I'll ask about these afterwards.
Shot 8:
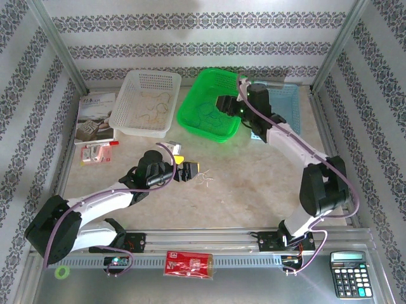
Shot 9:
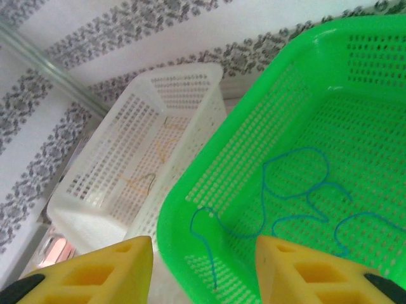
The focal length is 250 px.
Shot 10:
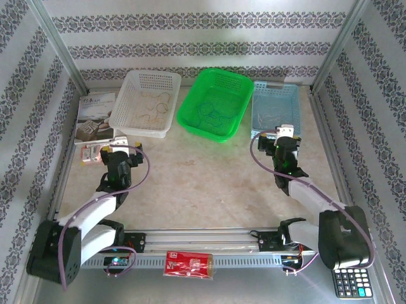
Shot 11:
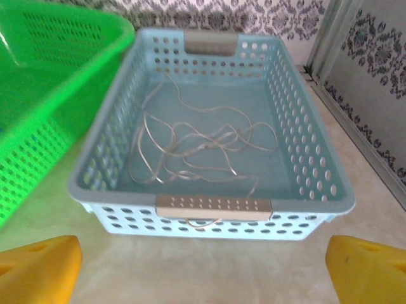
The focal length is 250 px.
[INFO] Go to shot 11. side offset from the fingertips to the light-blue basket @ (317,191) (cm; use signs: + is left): -10.2
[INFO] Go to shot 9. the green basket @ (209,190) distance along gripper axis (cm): 21.3
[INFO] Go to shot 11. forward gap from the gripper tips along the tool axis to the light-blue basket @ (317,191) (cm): 11.7
